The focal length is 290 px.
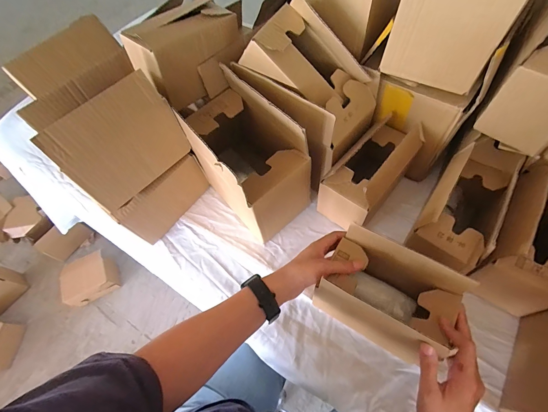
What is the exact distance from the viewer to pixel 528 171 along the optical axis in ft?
1.491

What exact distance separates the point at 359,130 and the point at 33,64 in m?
0.576

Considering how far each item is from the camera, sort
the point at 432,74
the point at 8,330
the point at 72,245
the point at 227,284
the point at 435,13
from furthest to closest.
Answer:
the point at 72,245 > the point at 8,330 > the point at 227,284 > the point at 432,74 > the point at 435,13

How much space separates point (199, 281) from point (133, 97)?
34.0cm

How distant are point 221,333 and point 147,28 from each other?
0.479 m

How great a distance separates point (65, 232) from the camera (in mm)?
1130

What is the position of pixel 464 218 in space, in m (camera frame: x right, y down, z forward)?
(0.363, 0.024, 0.545)

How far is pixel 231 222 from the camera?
59.5cm

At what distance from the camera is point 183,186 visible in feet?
1.850

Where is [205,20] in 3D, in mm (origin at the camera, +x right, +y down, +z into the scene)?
(-118, -318, 490)

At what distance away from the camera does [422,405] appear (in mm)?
328

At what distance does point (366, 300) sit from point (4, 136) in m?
1.076

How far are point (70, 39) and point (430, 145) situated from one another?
2.227 feet

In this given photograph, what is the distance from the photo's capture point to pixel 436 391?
32.5 cm

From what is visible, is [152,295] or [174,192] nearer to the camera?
[174,192]

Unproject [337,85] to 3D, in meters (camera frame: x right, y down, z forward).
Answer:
(0.106, -0.202, 0.479)

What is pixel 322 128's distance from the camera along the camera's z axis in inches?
18.00

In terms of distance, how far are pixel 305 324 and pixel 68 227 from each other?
1.090 meters

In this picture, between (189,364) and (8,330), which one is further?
(8,330)

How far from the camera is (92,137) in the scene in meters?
0.416

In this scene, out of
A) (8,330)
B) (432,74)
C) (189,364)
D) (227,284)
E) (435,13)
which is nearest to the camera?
(189,364)

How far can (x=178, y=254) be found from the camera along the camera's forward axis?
1.877 ft
